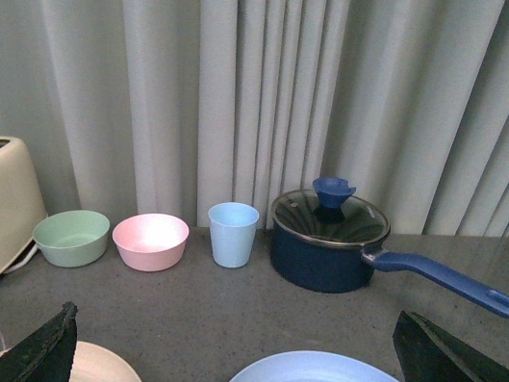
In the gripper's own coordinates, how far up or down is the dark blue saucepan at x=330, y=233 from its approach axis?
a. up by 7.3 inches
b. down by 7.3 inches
b
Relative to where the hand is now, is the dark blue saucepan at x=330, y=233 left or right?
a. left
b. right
b
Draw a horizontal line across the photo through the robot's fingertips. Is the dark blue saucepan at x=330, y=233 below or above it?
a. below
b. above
b
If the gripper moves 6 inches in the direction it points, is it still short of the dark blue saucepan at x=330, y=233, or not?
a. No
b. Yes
b
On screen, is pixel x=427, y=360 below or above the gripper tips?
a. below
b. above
a
